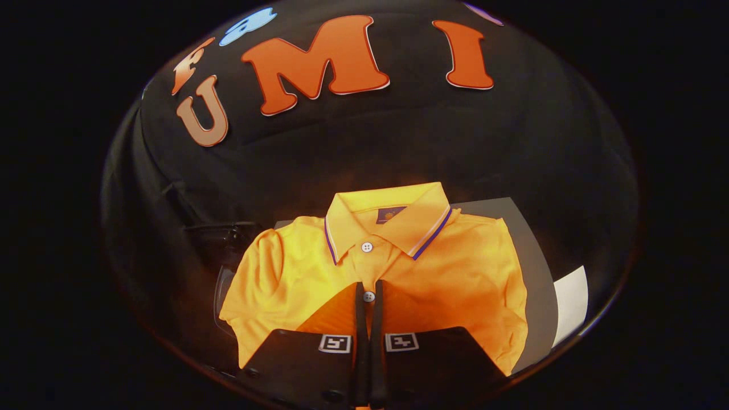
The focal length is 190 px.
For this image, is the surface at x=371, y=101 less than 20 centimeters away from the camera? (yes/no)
No
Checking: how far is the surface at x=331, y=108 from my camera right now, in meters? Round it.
Somewhere near 0.46 meters.
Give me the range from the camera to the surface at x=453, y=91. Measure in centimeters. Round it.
About 40 centimeters from the camera.
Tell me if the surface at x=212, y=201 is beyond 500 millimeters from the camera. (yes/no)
Yes
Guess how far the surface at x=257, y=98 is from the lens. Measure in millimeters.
Looks like 394 millimeters.
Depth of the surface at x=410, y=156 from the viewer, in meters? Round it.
Estimated at 0.60 meters.
